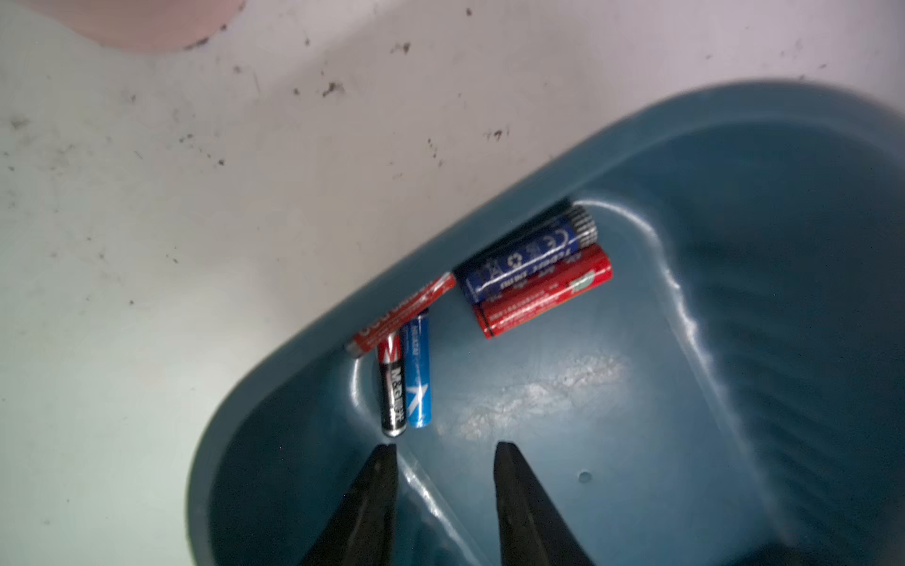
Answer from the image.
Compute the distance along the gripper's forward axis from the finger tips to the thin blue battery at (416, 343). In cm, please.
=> 3.5 centimeters
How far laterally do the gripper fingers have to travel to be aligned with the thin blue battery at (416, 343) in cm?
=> 1.2 centimeters left
